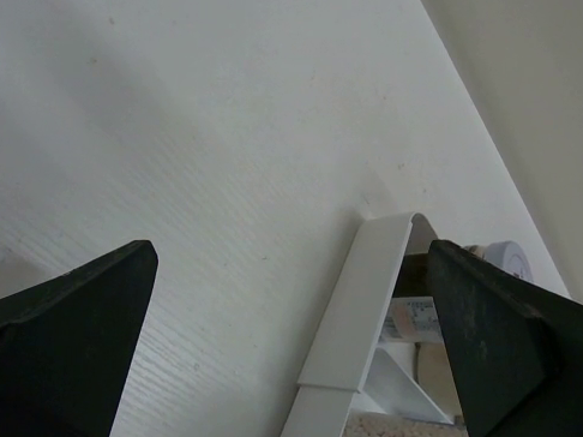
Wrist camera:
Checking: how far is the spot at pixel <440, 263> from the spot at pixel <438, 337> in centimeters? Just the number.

17.6

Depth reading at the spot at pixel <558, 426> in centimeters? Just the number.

7.2

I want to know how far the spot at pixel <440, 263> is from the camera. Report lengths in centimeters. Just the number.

13.5

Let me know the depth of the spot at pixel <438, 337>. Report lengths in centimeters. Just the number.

29.2

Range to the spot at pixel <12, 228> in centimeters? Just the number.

17.1

